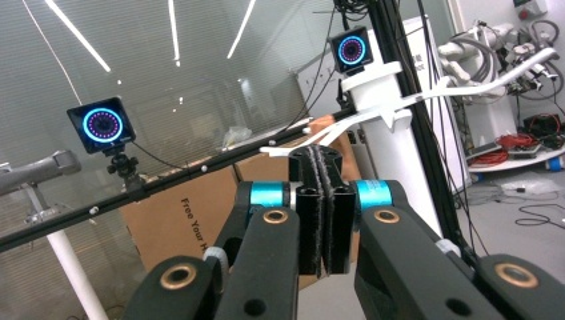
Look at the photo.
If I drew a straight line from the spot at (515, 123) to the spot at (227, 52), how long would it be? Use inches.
Around 106.1 inches.

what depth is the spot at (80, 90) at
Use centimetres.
Estimated at 219.4 centimetres.

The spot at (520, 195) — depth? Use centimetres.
Roughly 201.3 centimetres from the viewpoint.

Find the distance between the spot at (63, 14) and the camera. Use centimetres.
213.8 centimetres from the camera.

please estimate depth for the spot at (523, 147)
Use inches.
Maybe 89.2 inches.

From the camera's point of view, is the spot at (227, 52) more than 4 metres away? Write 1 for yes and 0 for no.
0

